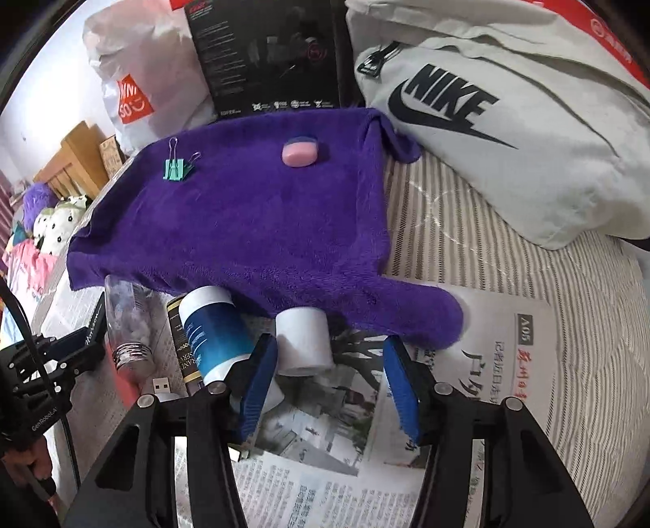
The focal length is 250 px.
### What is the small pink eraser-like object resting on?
It is resting on the purple cloth.

### closer one? the small white cylinder at (302,341) / the grey striped cover at (501,260)
The small white cylinder.

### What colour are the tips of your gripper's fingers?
The tips of my gripper's fingers are blue.

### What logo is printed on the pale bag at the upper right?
The bag has a black Nike logo with a swoosh on it.

### Estimate depth: point (447,357).
About 12.6 centimetres.

